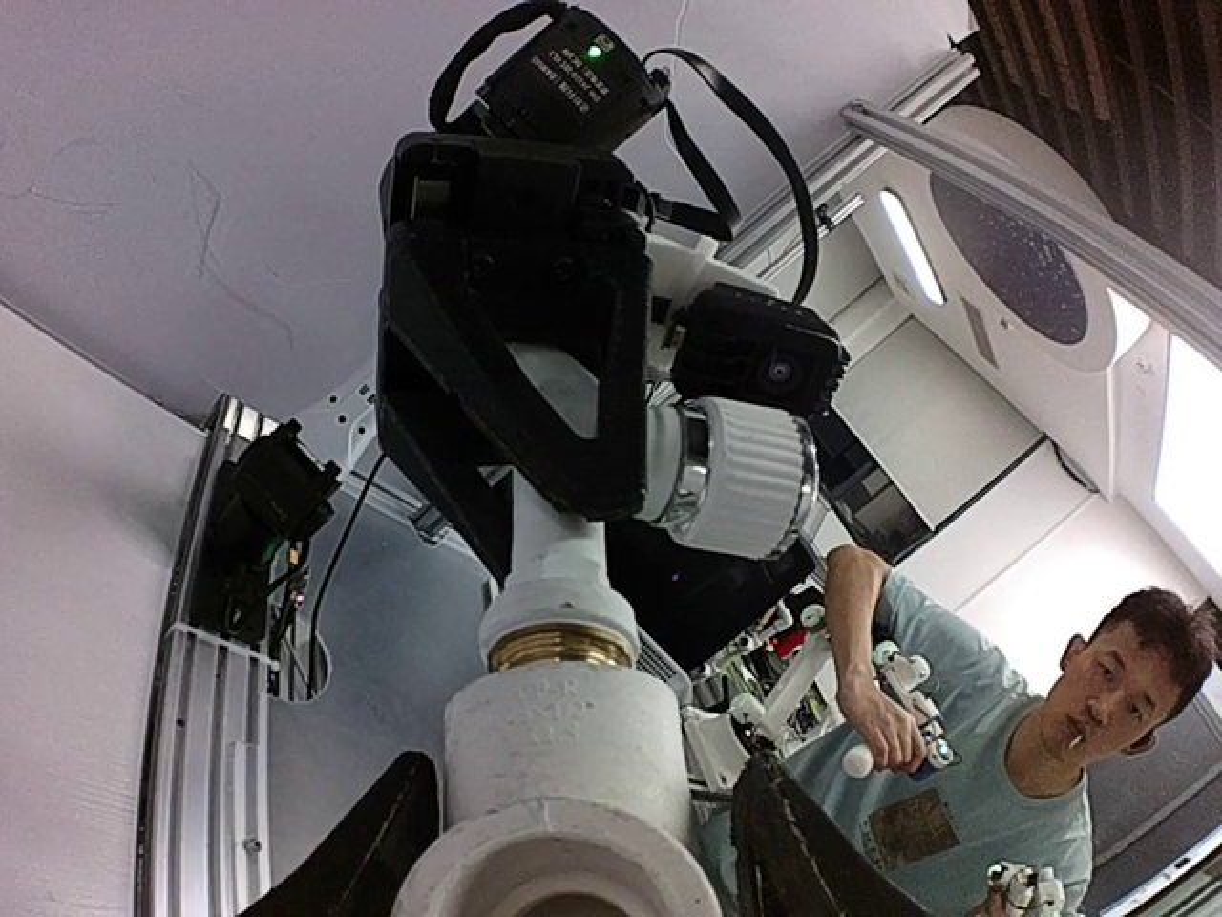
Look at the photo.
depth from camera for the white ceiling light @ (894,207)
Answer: The camera is 351.7 centimeters from the white ceiling light @ (894,207).
